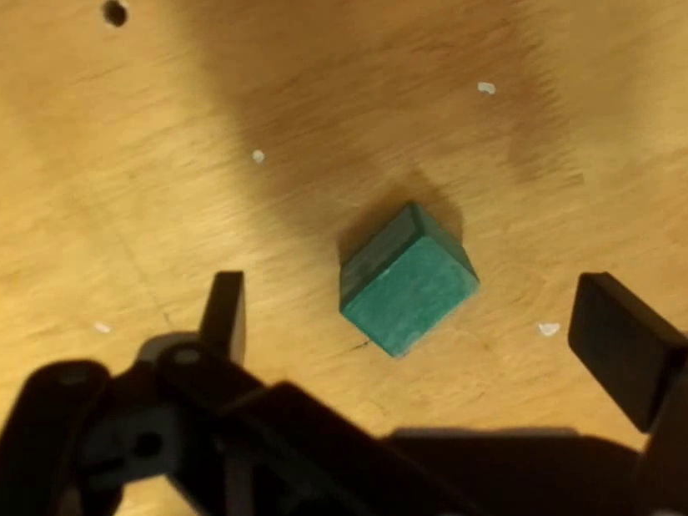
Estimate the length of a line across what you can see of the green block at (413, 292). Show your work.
Physical span ~ 4.0 cm
Edge pixels: (367, 242), (440, 321)
Span in the image = sqrt((440 - 367)**2 + (321 - 242)**2) = 108 px
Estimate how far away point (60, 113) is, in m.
0.23
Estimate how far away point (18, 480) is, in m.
0.08
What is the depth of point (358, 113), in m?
0.22
